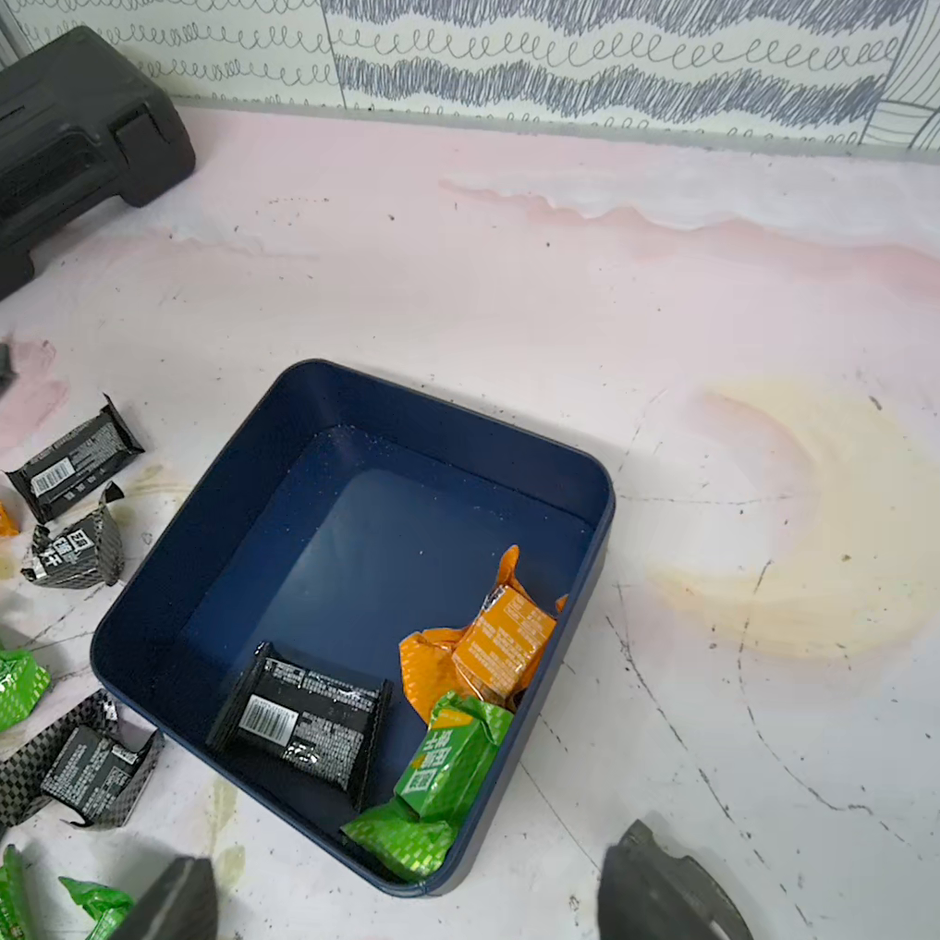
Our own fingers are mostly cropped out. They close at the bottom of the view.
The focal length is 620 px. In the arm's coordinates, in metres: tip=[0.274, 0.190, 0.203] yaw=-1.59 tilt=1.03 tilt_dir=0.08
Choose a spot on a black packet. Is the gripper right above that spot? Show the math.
Black packet: at (300, 714)
Where the gripper would land: (478, 926)
Error right in the picture: about -0.076 m
Error up in the picture: about 0.078 m
Picture right, in the arm's axes = (cos(yaw), sin(yaw)) = (cos(-1.59), sin(-1.59)) = (-0.019, -1.000)
Picture up, in the arm's axes = (-sin(yaw), cos(yaw)) = (1.000, -0.019)
Move = error right * picture right + error up * picture up = -0.076 * (-0.019, -1.000) + 0.078 * (1.000, -0.019) = (0.079, 0.075) m
Target = tip + move = (0.274, 0.190) + (0.079, 0.075) = (0.353, 0.265) m
Length of the move = sqrt(0.079^2 + 0.075^2) = 0.109 m
Lined up (within 0.02 m)? 0.109 >= 0.02, so no
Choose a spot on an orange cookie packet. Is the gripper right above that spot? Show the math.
Orange cookie packet: at (479, 661)
Where the gripper would land: (478, 926)
Error right in the picture: about 0.007 m
Error up in the picture: about 0.096 m
Picture right, in the arm's axes = (cos(yaw), sin(yaw)) = (cos(-1.59), sin(-1.59)) = (-0.019, -1.000)
Picture up, in the arm's axes = (-sin(yaw), cos(yaw)) = (1.000, -0.019)
Move = error right * picture right + error up * picture up = 0.007 * (-0.019, -1.000) + 0.096 * (1.000, -0.019) = (0.096, -0.009) m
Target = tip + move = (0.274, 0.190) + (0.096, -0.009) = (0.370, 0.181) m
Length of the move = sqrt(0.096^2 + (-0.009)^2) = 0.096 m
Lined up (within 0.02 m)? 0.096 >= 0.02, so no
